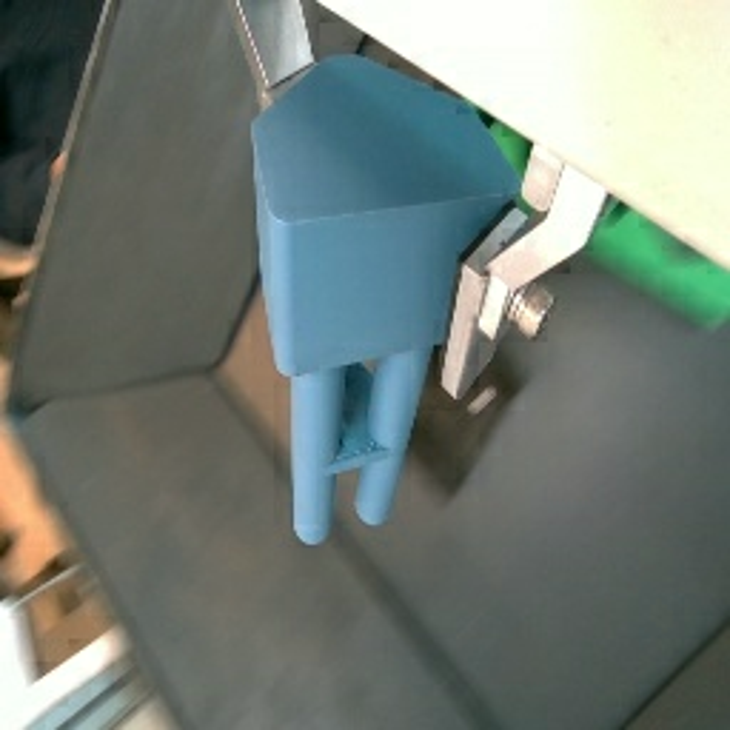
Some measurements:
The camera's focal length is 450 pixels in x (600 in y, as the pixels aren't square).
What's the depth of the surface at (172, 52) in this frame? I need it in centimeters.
42.5
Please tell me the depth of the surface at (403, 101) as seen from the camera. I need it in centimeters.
13.4
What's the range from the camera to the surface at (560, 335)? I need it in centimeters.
39.5
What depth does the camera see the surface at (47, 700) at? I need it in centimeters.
42.4
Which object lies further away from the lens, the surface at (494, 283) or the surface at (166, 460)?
surface at (166, 460)
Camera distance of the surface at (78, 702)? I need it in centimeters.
43.3
